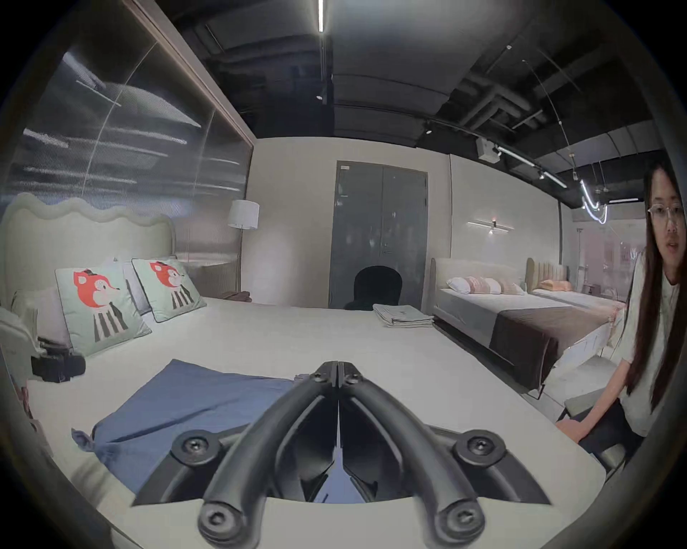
Find out if the spot at (393,154) is farther than 1 m from the camera

yes

what is distance of the spot at (438,235) to the camera
Report lengths in metres.

2.95 m

Please tell me whether the spot at (329,128) or the spot at (199,307) is farther from the camera.

the spot at (329,128)

When you look at this photo, can you tell me which of the two, the spot at (425,403) or the spot at (349,214), is positioned farther away from the camera that took it?

the spot at (349,214)

What depth does the camera see the spot at (252,147) at? Report lengths in metres.

2.67 m

